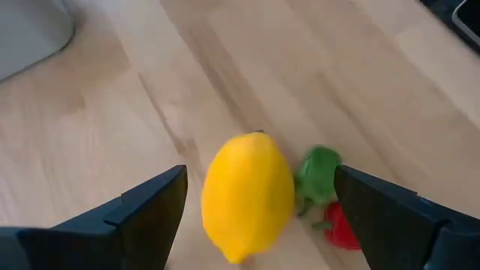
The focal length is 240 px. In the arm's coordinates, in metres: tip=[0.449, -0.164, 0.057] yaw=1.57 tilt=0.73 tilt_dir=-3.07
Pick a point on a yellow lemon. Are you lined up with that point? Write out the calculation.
Yellow lemon: pixel (247, 195)
Where the gripper would land if it went straight down: (264, 184)
Error right in the image ≈ -0.008 m
Error up in the image ≈ -0.005 m
Image right, in the arm's axes = (cos(yaw), sin(yaw)) = (cos(1.57), sin(1.57)) = (0.001, 1.000)
Image up, in the arm's axes = (-sin(yaw), cos(yaw)) = (-1.000, 0.001)
Move = error right × image right + error up × image up = -0.008 × (0.001, 1.000) + (-0.005) × (-1.000, 0.001) = (0.005, -0.008) m
New position = tip + move = (0.449, -0.164) + (0.005, -0.008) = (0.454, -0.172) m
Length of the move = √(0.005² + (-0.008)²) = 0.009 m
Lined up (within 0.02 m)? 0.009 < 0.02, so yes
